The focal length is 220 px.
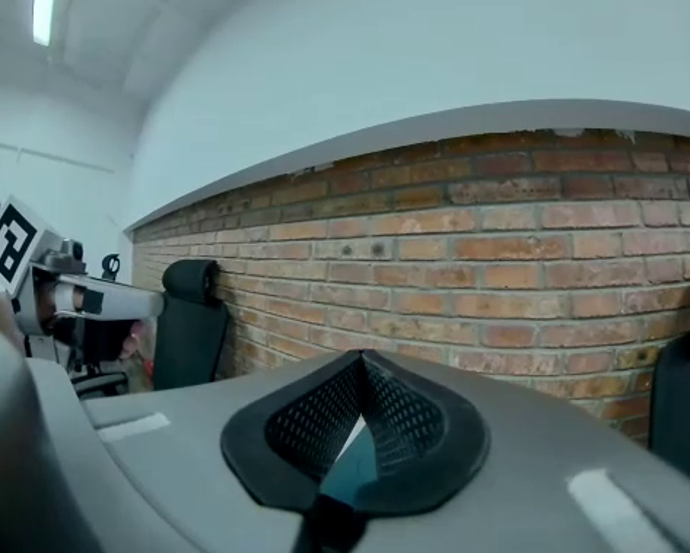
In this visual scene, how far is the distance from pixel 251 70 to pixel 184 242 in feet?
3.128

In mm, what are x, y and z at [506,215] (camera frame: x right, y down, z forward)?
(319, -113, 359)

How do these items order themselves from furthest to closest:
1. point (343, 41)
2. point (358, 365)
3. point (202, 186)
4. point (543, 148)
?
point (202, 186) → point (343, 41) → point (543, 148) → point (358, 365)

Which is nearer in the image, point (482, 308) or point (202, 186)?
point (482, 308)

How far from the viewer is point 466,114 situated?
0.921ft

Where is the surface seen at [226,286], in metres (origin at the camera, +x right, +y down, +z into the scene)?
(-0.475, 0.049, 0.844)

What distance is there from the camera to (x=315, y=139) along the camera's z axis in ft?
1.367

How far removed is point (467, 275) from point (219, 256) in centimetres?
90.6

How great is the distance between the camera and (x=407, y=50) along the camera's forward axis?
0.297 meters

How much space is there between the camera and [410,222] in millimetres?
463

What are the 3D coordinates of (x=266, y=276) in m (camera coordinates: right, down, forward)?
(-0.258, 0.003, 0.710)

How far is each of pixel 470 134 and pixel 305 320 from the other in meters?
0.608

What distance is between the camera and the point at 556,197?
30.4 cm

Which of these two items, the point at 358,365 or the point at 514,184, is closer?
the point at 358,365

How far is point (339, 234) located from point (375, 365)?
1.588ft

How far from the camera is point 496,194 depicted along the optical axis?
0.365 m

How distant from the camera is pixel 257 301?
0.738 m

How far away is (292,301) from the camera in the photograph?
651 millimetres

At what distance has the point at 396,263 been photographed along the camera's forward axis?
48.6 centimetres

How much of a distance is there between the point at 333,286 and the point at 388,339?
0.190 m

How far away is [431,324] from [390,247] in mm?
192

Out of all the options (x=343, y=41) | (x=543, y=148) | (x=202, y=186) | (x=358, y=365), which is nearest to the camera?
(x=358, y=365)

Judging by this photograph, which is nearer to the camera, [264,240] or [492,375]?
[492,375]
